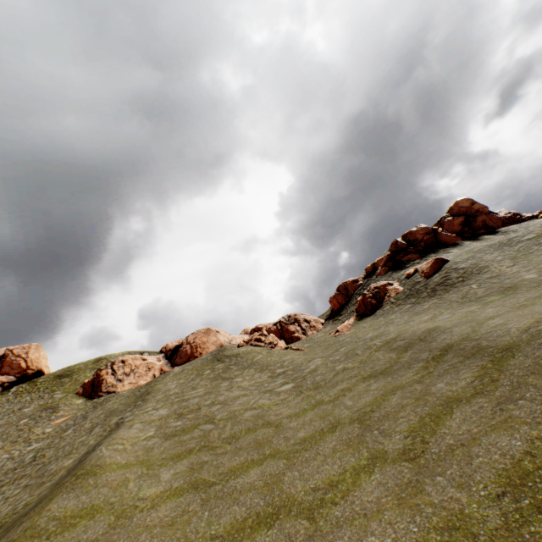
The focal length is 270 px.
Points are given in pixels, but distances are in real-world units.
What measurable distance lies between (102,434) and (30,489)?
16.2 ft

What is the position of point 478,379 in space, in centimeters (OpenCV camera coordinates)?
(677, 356, 886)

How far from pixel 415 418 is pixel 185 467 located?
32.2 ft

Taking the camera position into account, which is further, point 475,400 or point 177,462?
point 177,462

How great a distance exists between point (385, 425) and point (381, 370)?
553 cm

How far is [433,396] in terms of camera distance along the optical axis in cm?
950

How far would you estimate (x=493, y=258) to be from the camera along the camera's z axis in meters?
23.4

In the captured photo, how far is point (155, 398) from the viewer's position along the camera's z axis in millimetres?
26188

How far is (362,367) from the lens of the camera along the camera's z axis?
1644 cm

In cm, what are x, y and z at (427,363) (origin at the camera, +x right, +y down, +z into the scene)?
(705, 419, 1223)

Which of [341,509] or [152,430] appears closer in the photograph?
[341,509]

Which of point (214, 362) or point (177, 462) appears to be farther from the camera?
point (214, 362)

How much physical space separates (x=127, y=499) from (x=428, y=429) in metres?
11.1

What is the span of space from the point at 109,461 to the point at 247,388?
10225 mm

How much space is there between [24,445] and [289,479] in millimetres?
34971

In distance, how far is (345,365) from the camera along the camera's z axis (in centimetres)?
1866

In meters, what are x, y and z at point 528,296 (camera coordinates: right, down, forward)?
(13.37, 1.34, 14.05)

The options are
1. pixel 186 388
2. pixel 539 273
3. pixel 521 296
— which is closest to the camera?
pixel 521 296

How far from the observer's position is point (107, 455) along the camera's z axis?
14.2 metres

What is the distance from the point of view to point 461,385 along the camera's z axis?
910cm

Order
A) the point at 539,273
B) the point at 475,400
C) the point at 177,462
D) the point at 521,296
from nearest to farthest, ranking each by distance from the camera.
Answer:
the point at 475,400 → the point at 177,462 → the point at 521,296 → the point at 539,273

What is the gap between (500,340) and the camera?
10203mm

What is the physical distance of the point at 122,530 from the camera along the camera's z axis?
8.57 m
